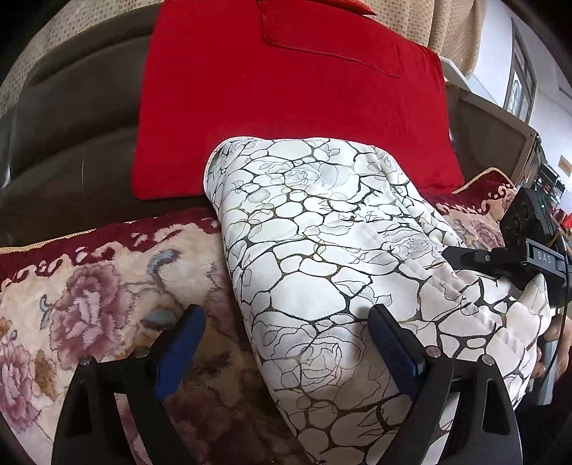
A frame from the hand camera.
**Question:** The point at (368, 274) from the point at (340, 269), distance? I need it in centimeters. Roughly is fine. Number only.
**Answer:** 2

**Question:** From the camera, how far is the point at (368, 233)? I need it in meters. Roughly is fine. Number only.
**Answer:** 0.16

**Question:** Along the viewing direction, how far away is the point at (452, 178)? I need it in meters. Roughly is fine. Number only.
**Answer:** 0.47

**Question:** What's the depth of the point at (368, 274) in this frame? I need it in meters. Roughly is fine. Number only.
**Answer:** 0.13

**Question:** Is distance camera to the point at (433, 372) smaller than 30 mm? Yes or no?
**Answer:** no

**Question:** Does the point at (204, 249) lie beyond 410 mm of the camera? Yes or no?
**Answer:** no

